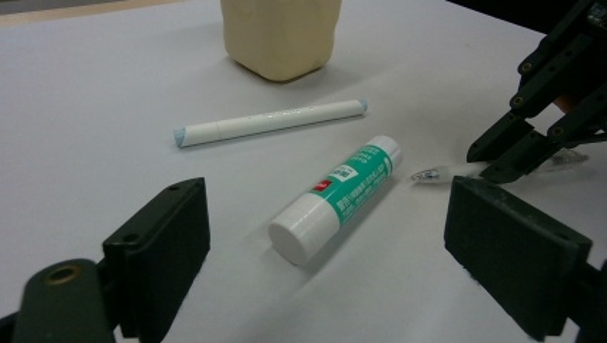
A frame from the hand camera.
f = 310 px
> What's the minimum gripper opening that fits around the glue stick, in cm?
2.3 cm
